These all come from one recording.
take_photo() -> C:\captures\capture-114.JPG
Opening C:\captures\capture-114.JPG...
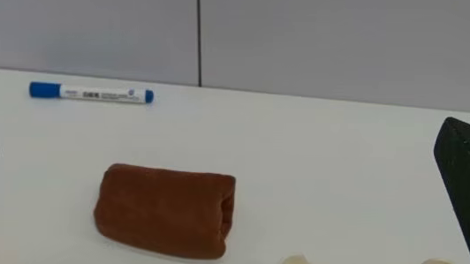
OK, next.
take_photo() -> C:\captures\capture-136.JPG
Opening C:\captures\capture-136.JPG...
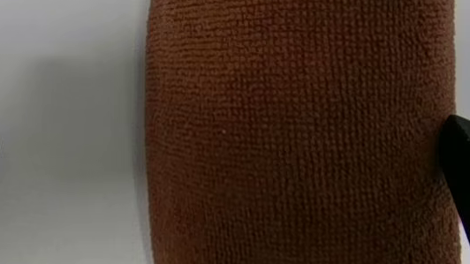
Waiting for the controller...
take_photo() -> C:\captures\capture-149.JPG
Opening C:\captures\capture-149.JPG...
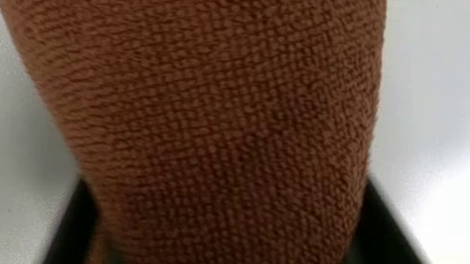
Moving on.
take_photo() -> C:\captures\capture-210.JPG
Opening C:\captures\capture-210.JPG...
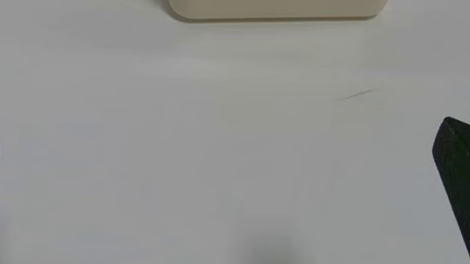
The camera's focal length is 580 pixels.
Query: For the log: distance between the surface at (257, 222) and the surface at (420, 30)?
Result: Around 14.9 centimetres, point to point.
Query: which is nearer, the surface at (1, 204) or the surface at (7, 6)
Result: The surface at (1, 204).
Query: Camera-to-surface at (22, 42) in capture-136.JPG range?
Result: About 15.5 centimetres.
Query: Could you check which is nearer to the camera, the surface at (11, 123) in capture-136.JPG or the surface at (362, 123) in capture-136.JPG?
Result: That would be the surface at (362, 123) in capture-136.JPG.
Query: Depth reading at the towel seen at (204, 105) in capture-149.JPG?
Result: Approximately 8.5 centimetres.
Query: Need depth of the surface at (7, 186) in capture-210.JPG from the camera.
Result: The surface at (7, 186) in capture-210.JPG sits about 20.5 centimetres away.
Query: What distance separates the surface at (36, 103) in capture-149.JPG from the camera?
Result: 13.9 centimetres.
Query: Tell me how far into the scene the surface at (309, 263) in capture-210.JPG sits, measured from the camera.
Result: That's 20.4 centimetres.
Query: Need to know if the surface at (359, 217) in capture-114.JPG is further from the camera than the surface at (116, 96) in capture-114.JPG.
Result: No
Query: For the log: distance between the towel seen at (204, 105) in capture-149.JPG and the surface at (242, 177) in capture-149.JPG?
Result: Straight line: 1.2 centimetres.
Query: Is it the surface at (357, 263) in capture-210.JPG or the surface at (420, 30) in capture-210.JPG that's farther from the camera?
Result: The surface at (420, 30) in capture-210.JPG is farther.
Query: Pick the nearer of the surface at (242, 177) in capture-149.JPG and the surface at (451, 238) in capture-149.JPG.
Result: The surface at (242, 177) in capture-149.JPG, it seems.
